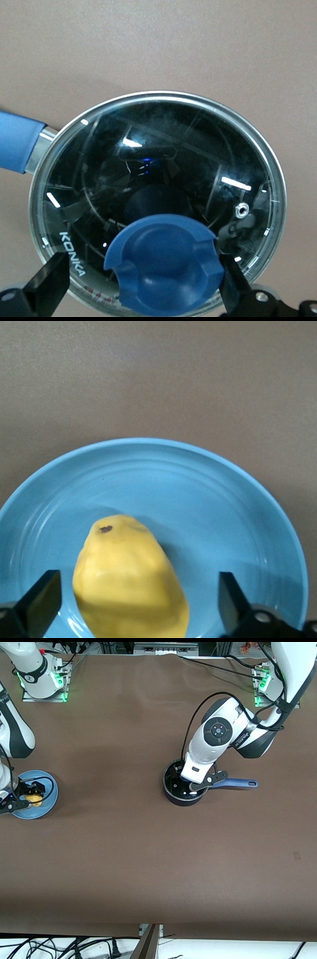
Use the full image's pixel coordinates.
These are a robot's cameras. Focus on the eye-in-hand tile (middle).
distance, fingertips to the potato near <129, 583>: 0.037 meters.
